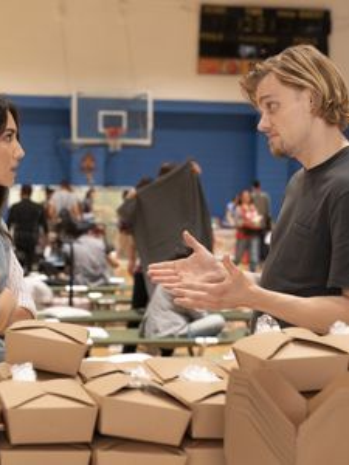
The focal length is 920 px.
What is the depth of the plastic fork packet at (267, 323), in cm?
199.9
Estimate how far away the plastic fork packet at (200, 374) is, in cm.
171.0
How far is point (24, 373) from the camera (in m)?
1.667
